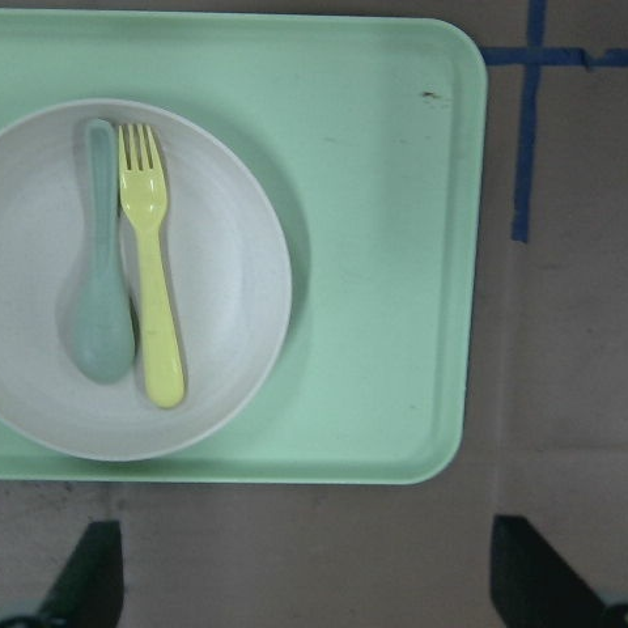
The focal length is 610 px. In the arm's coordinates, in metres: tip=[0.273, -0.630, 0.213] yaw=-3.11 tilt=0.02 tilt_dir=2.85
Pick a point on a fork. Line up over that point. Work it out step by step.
Fork: pixel (143, 189)
Going straight down, the gripper lands at: (273, 373)
Error right in the image ≈ -0.071 m
Error up in the image ≈ 0.110 m
Image right, in the arm's axes = (cos(yaw), sin(yaw)) = (cos(-3.11), sin(-3.11)) = (-1.000, -0.032)
Image up, in the arm's axes = (-sin(yaw), cos(yaw)) = (0.032, -1.000)
Move = error right × image right + error up × image up = -0.071 × (-1.000, -0.032) + 0.110 × (0.032, -1.000) = (0.075, -0.108) m
Target = tip + move = (0.273, -0.630) + (0.075, -0.108) = (0.348, -0.738) m
Length of the move = √(0.075² + (-0.108)²) = 0.131 m
Already lined up (within 0.02 m)? 0.131 ≥ 0.02, so no
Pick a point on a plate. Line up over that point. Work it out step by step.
Plate: pixel (9, 242)
Going straight down, the gripper lands at: (273, 373)
Error right in the image ≈ -0.149 m
Error up in the image ≈ 0.083 m
Image right, in the arm's axes = (cos(yaw), sin(yaw)) = (cos(-3.11), sin(-3.11)) = (-1.000, -0.032)
Image up, in the arm's axes = (-sin(yaw), cos(yaw)) = (0.032, -1.000)
Move = error right × image right + error up × image up = -0.149 × (-1.000, -0.032) + 0.083 × (0.032, -1.000) = (0.152, -0.078) m
Target = tip + move = (0.273, -0.630) + (0.152, -0.078) = (0.425, -0.708) m
Length of the move = √(0.152² + (-0.078)²) = 0.171 m
Already lined up (within 0.02 m)? 0.171 ≥ 0.02, so no
